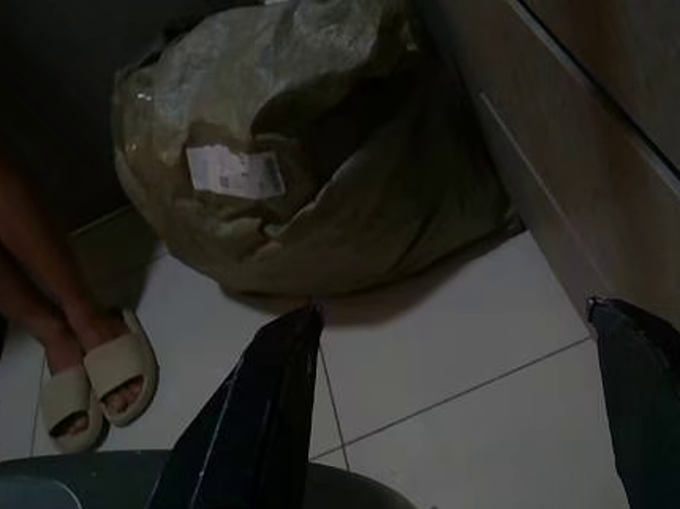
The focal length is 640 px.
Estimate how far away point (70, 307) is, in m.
1.162
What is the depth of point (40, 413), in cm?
123.1
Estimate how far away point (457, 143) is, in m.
0.981
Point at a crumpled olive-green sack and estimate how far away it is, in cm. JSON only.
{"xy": [298, 128], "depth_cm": 81.4}
